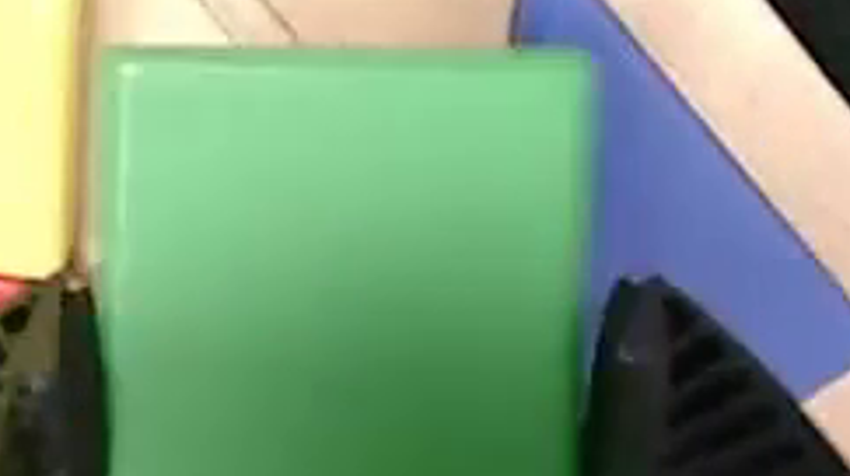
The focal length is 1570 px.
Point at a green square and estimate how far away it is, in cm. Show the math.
Position in the image: (344, 236)
Edges: (96, 292), (578, 292)
Size in pixels = 578 − 96 = 482 px
Real size ≈ 3.7 cm
Depth = focal length × real size / size in pixels = 1570 × 3.7 / 482 = 12.1 cm
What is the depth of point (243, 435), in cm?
12.2
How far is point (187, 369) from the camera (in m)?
0.121
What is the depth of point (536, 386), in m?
0.120
